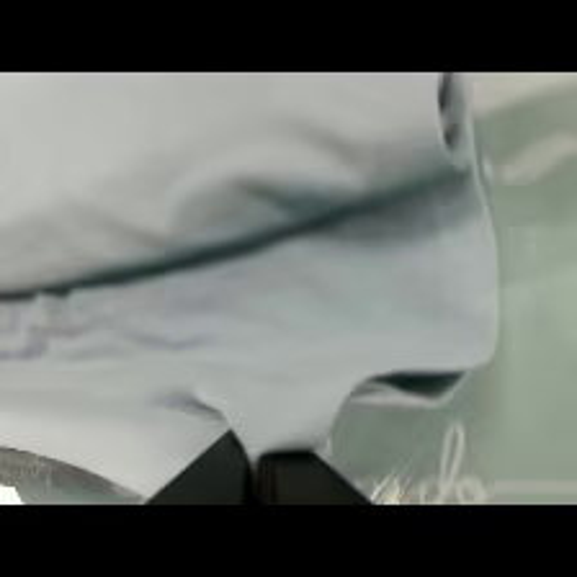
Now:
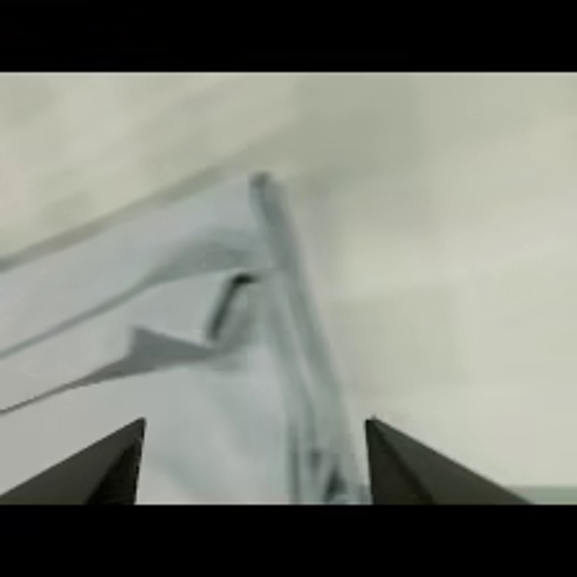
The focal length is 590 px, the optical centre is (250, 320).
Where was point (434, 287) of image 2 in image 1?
out of view
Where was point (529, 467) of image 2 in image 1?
out of view
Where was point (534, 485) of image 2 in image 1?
out of view
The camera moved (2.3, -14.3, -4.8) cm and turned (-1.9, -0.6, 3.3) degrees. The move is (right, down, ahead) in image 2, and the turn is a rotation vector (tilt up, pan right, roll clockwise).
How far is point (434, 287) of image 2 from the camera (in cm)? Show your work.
Match in image 1: out of view, so can't triangulate
Depth ~ 21.4 cm
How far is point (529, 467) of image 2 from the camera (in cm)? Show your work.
Match in image 1: out of view, so can't triangulate
Depth ~ 21.9 cm
